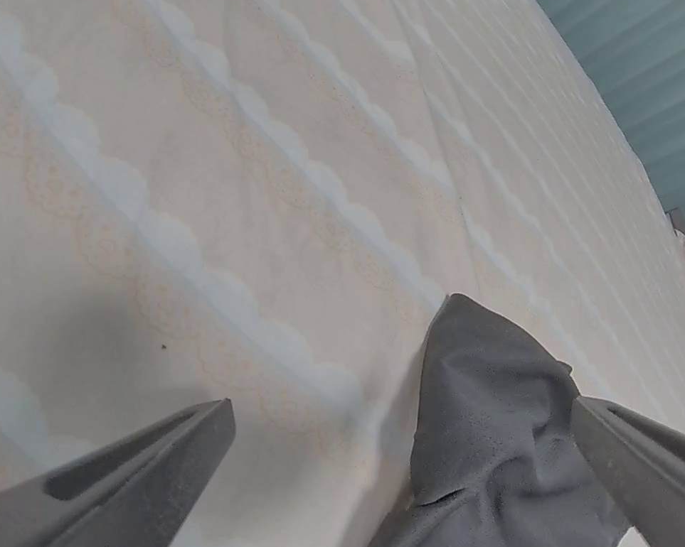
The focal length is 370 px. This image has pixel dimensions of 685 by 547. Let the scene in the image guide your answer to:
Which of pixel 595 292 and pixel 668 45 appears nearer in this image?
pixel 595 292

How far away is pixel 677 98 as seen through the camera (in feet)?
3.383

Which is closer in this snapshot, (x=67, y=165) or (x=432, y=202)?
(x=67, y=165)

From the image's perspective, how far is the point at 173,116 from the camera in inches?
5.62

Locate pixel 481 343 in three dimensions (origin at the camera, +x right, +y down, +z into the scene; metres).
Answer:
(0.070, 0.037, 0.182)

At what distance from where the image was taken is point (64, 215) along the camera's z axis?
111 mm

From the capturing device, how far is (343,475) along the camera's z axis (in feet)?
0.473

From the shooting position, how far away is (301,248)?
164 millimetres

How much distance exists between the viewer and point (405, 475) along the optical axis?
0.527ft

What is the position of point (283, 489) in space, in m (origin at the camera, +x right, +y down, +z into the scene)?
(-0.023, 0.080, 0.129)

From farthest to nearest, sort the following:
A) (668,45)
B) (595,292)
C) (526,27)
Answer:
(668,45), (526,27), (595,292)

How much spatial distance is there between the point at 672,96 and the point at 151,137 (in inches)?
71.19

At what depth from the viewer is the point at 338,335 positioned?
6.41 inches

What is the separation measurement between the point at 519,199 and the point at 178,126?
0.283 meters

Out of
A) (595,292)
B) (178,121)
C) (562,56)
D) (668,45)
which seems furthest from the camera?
(668,45)

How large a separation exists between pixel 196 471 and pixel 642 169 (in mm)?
1514

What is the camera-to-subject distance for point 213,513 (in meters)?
0.112

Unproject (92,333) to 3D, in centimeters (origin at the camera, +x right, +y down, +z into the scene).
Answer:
(-8.0, 2.0, 10.8)

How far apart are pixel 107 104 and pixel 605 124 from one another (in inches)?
43.79

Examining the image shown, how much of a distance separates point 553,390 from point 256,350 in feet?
0.551

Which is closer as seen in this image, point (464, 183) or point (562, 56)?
point (464, 183)

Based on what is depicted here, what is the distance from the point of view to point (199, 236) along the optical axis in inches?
5.45

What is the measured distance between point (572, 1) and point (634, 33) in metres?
0.280
